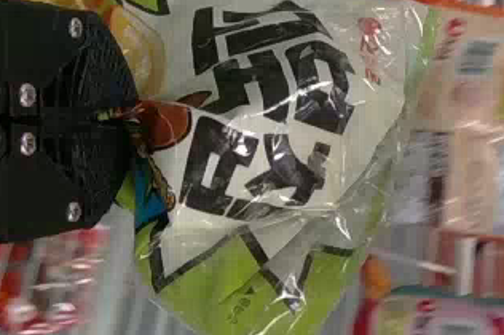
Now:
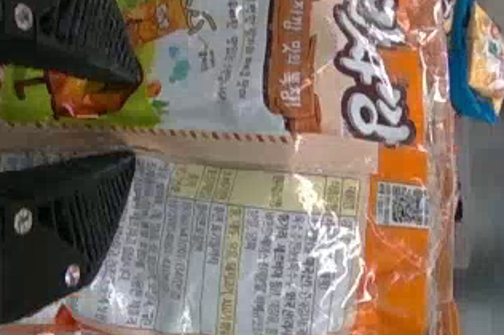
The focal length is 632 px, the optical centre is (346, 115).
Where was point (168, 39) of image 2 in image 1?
out of view
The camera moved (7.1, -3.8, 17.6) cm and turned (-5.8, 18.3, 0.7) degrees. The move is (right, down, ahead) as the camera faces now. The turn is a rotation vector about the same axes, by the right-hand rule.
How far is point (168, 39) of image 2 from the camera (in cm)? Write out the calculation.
In image 1: out of view, so can't triangulate
Depth by eye ≈ 16.6 cm
